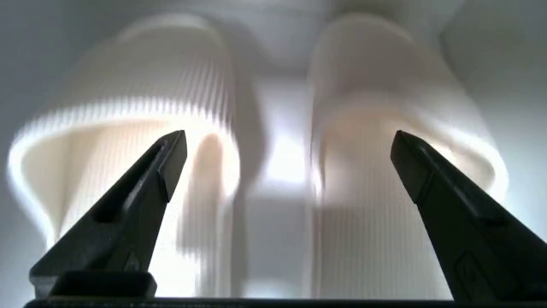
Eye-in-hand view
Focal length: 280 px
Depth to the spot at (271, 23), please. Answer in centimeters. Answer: It's 19.3 centimeters away.
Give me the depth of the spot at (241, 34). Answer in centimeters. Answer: Somewhere near 19.2 centimeters.
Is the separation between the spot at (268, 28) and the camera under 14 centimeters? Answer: No.
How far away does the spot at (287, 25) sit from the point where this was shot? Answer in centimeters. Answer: Roughly 19.3 centimeters.
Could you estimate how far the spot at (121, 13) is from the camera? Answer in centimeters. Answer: Approximately 19.1 centimeters.
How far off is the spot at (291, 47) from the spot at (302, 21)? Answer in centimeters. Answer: roughly 2.1 centimeters
